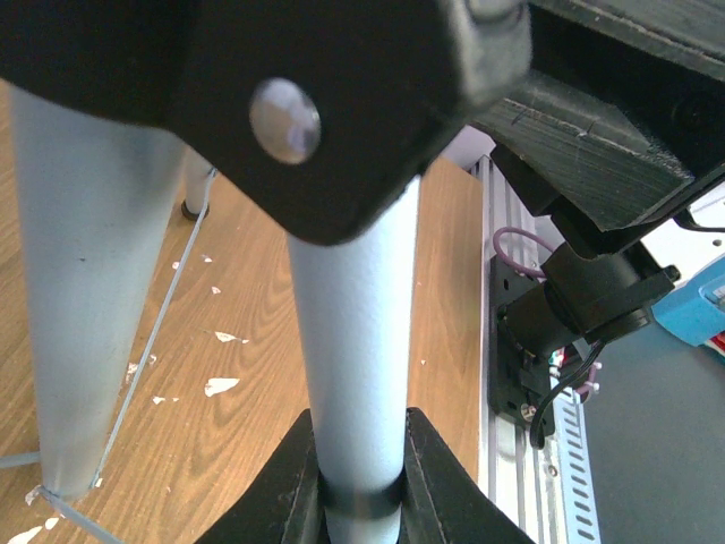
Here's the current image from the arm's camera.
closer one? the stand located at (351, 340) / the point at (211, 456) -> The stand located at (351, 340).
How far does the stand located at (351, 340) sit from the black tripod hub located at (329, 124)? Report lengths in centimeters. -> 2.6 centimeters.
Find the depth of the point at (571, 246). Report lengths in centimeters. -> 13.3 centimeters.
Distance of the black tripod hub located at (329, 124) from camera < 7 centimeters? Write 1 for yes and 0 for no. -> 1
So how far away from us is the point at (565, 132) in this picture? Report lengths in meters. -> 0.075 meters.
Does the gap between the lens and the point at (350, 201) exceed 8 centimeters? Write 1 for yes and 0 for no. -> 0
